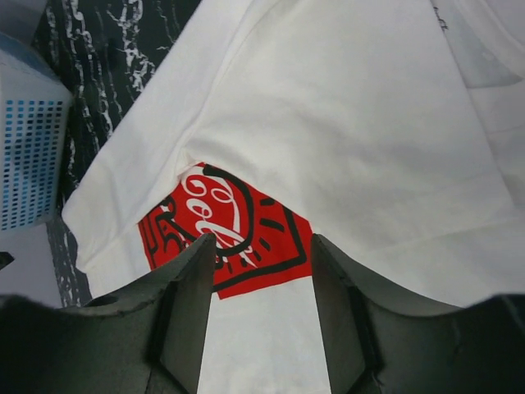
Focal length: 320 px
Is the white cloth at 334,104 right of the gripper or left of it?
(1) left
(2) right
2
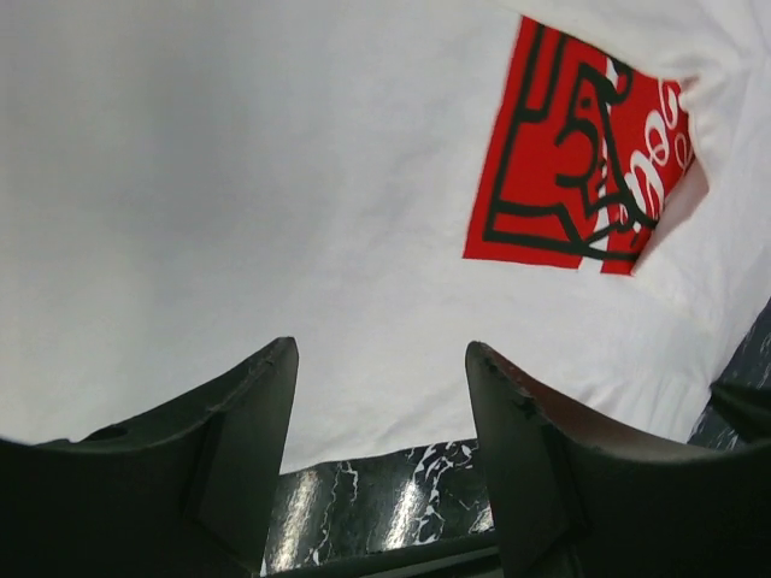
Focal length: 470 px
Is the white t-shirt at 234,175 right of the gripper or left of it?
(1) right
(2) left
2
